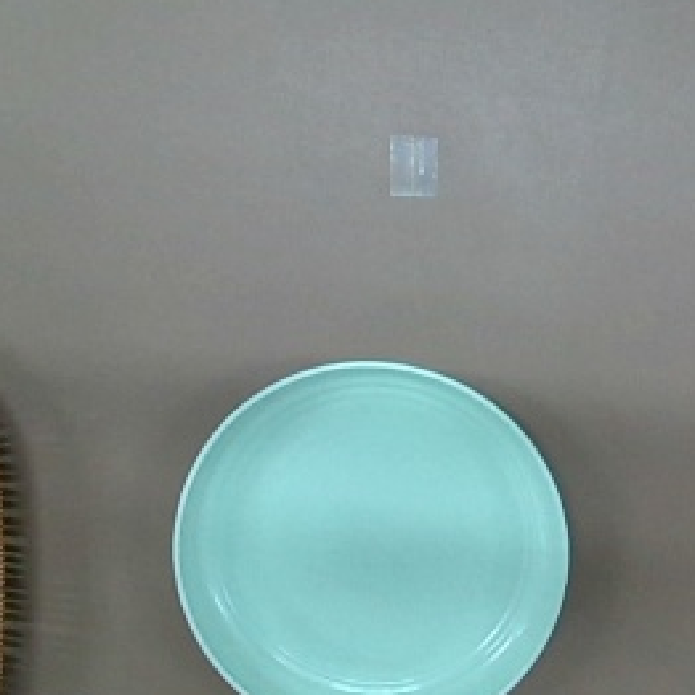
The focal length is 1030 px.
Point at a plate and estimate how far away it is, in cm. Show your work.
Location: (370, 526)
Edges: (173, 551), (566, 551)
Span in the image = 566 − 173 = 393 px
Real span ≈ 19.7 cm
Depth = focal length × real span ÷ span in the image = 1030 × 19.7 ÷ 393 = 51.6 cm
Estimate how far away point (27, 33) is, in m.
0.516
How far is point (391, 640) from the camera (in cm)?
53.6
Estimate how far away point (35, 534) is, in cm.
54.1
